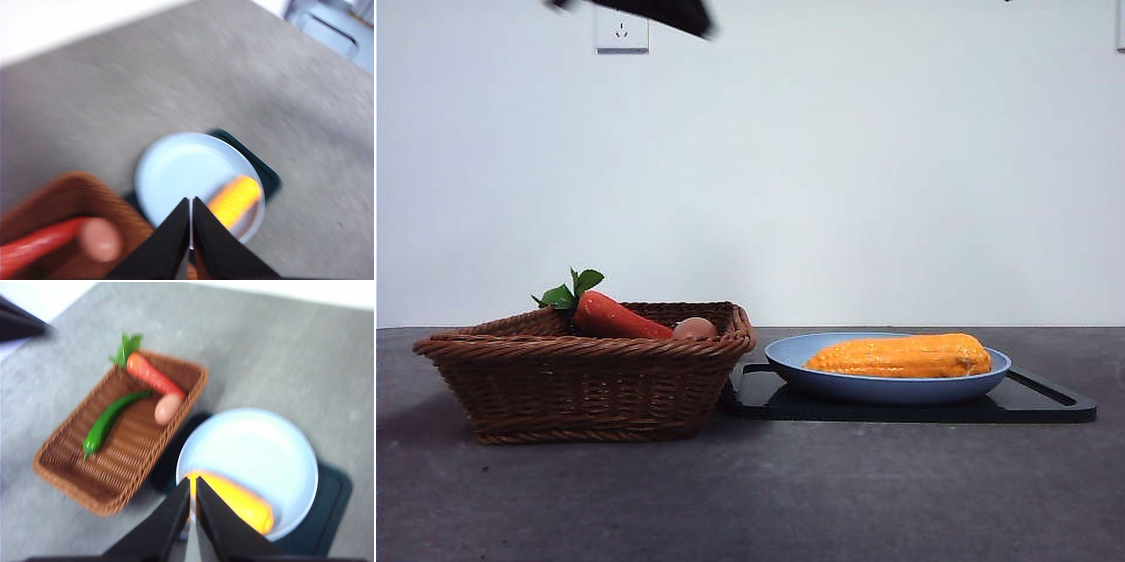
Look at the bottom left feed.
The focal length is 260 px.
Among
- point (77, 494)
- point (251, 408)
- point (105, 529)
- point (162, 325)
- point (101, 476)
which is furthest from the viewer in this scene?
point (162, 325)

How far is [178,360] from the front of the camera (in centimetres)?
49.6

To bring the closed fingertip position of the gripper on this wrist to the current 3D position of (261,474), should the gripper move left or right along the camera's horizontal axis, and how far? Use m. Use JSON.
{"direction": "right", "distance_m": 0.106}

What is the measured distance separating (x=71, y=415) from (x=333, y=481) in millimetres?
439

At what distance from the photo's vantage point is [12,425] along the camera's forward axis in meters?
0.58

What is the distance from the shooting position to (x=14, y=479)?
0.50m

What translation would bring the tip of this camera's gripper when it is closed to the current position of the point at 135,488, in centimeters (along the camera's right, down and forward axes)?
(-8.0, 6.5, 24.7)

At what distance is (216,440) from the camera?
17.43 inches

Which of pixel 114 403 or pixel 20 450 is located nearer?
pixel 114 403

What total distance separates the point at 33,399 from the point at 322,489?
0.62 metres

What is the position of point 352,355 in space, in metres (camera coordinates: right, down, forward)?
(0.307, -0.126, 0.505)

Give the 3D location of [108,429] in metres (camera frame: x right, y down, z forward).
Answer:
(-0.154, 0.015, 0.488)

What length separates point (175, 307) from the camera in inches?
28.39

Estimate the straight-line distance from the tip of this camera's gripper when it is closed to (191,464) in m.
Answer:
0.30

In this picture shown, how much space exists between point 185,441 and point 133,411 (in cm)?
12.8

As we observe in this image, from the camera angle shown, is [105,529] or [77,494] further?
[105,529]

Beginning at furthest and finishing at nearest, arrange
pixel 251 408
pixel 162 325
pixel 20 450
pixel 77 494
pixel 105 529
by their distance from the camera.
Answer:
pixel 162 325 → pixel 20 450 → pixel 251 408 → pixel 105 529 → pixel 77 494

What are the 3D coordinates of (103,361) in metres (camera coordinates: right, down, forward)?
(-0.216, -0.147, 0.649)

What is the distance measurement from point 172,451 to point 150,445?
0.140 feet

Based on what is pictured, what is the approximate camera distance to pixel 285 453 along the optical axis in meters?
0.41

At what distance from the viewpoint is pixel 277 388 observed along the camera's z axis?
497mm

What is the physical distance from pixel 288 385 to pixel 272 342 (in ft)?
0.41

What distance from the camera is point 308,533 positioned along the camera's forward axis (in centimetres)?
35.0

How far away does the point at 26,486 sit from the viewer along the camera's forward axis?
48.1 centimetres

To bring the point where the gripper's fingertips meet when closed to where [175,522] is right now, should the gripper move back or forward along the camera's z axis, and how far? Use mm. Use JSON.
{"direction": "back", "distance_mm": 43}

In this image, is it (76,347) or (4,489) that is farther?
(76,347)

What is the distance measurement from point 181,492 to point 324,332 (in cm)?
57.5
